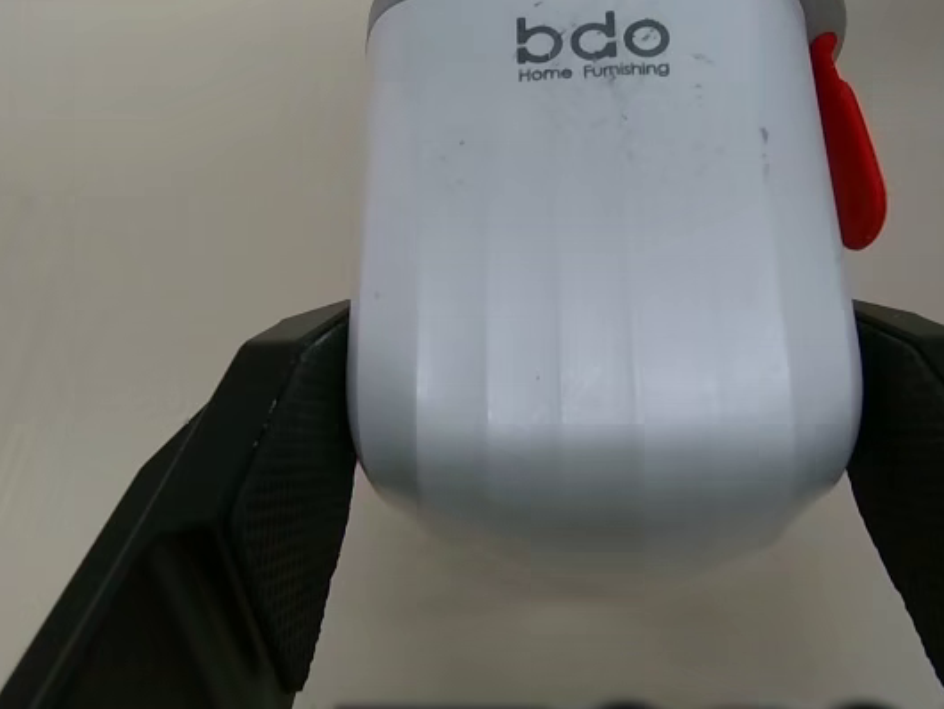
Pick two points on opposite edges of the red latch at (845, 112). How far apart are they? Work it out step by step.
Real size ≈ 3.1 cm
Edges: (832, 35), (869, 245)
Size in the image = √((869 − 832)² + (245 − 35)²) = 213 px
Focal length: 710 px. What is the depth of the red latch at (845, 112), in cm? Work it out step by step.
Depth = focal length × real size / size in the image = 710 × 3.1 / 213 = 10.3 cm
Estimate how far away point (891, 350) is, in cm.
8.0
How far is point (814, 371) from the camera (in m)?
0.07
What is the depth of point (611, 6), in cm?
8.9
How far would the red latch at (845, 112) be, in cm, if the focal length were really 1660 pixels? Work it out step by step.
Depth = focal length × real size / size in the image = 1660 × 3.1 / 213 = 24.2 cm
